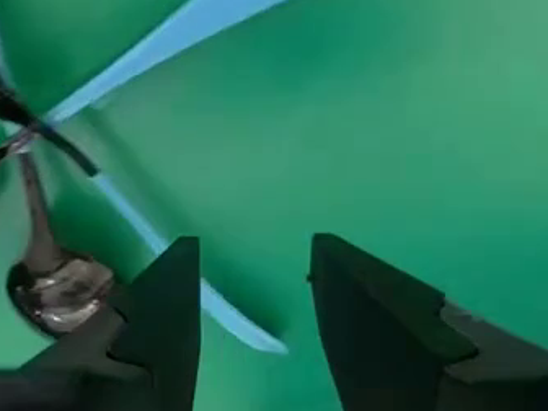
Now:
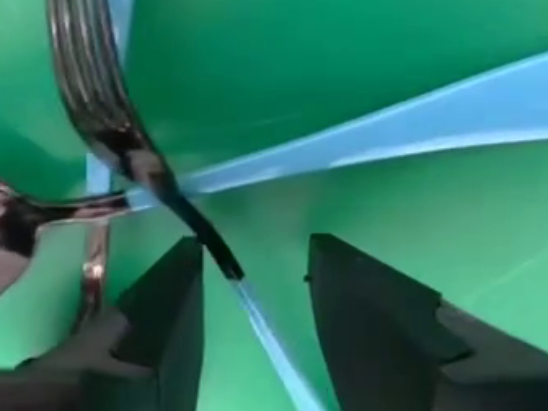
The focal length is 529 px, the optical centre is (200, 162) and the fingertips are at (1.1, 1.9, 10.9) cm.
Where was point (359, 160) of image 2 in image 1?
[162, 60]
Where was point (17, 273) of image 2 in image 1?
out of view
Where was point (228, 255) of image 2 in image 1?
[87, 161]
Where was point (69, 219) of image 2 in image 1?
[5, 156]
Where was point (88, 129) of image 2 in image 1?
out of view
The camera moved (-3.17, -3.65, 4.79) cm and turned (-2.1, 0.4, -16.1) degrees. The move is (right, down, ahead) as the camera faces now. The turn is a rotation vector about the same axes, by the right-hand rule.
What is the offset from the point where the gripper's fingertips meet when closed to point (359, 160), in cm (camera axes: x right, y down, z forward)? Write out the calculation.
Same point in image 1: (162, 60)
Lens distortion: small
With the camera's turn undone = (162, 60) rotated by (2.1, -0.4, 16.1) degrees = (191, 33)
Parallax in x = 191 - 359 = -168 px
Pixels from centre = 191 - 200 = -9 px
Depth = (focal length × move right - pixels from centre × move ahead) / parallax = (529 × (-3.17) - (-9) × 4.79) / (-168) = (-1676.93 - (-43.11)) / (-168) = -1633.82 / (-168) = 9.7 cm
Right of the camera = (x - centre x) × depth / focal length = (359 - 200) × 9.7 / 529 = 2.9 cm
Down from the camera = (y - centre y) × depth / focal length = (160 - 162) × 9.7 / 529 = 0.0 cm
From the fingertips = (right, down, depth) - fingertips = (2.9, 0.0, 9.7) - (1.1, 1.9, 10.9) = (1.8, -1.9, -1.2) cm
Would the fingertips close on that exact spot? no
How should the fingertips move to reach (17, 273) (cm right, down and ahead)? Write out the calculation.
Same point in image 1: out of view, so can't triangulate
Estimated depth ≈ 10.3 cm
Right of the camera = (x - centre x) × depth / focal length = (17 - 200) × 10.3 / 529 = -3.6 cm
Down from the camera = (y - centre y) × depth / focal length = (273 - 162) × 10.3 / 529 = 2.2 cm
From the fingertips = (right, down, depth) - fingertips = (-3.6, 2.2, 10.3) - (1.1, 1.9, 10.9) = (-4.7, 0.3, -0.6) cm
Would the fingertips close on that exact spot? maybe
